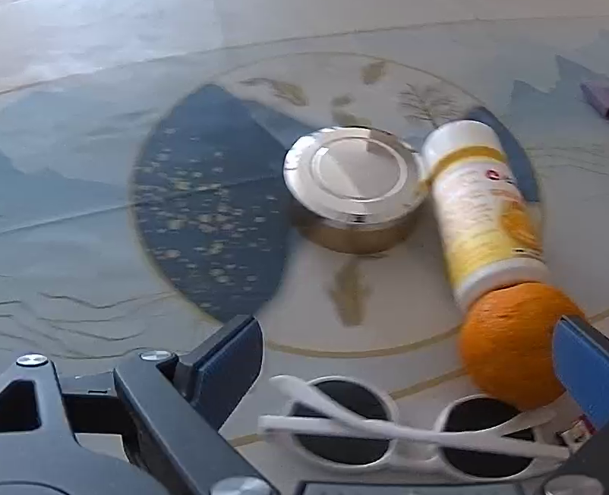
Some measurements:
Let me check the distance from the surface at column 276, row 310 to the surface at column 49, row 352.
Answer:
Approx. 0.112 meters
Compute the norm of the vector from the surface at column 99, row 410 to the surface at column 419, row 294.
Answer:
Approx. 0.199 meters
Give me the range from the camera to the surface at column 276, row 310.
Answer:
Approx. 0.268 meters
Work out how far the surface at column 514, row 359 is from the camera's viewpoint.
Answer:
Approx. 0.205 meters
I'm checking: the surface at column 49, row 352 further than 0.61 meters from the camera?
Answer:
No
